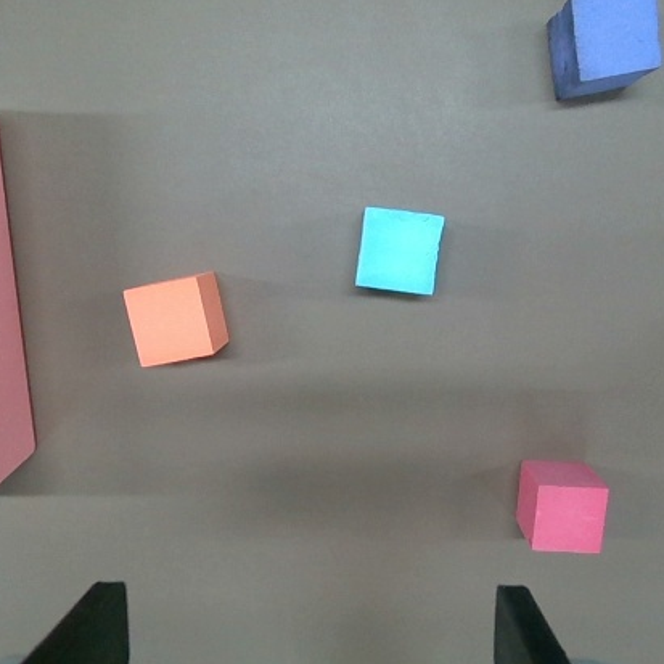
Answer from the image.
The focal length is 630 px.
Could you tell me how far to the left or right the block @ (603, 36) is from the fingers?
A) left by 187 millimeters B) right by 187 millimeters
B)

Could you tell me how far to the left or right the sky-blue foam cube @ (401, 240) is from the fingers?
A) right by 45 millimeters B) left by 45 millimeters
A)

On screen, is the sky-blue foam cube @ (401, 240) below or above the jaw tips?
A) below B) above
B)

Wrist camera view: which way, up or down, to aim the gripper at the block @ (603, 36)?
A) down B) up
B)

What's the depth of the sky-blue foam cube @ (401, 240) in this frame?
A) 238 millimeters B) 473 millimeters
B)

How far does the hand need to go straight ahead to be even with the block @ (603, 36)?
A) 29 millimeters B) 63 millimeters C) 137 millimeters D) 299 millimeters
D)

